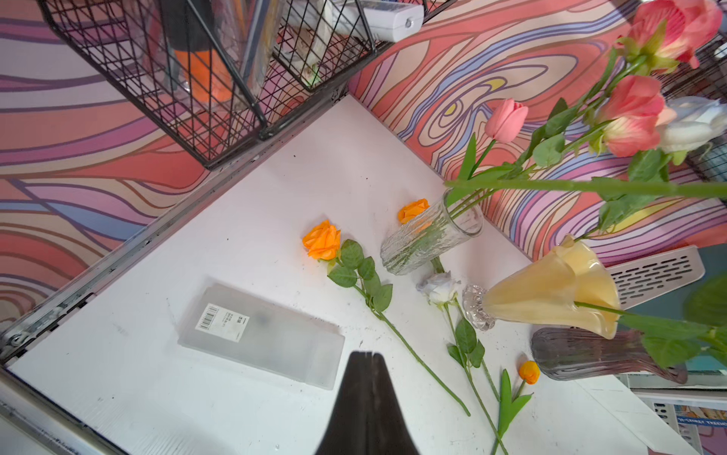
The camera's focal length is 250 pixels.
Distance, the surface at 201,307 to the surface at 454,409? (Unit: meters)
0.440 m
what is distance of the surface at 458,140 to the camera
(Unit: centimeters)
About 66.1 cm from the camera.
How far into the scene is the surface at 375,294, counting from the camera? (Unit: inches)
Somewhere near 18.1 in.
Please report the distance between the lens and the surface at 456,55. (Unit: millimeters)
Around 550 mm.
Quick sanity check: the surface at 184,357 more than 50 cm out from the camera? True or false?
false
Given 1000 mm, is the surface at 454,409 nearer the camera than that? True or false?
true
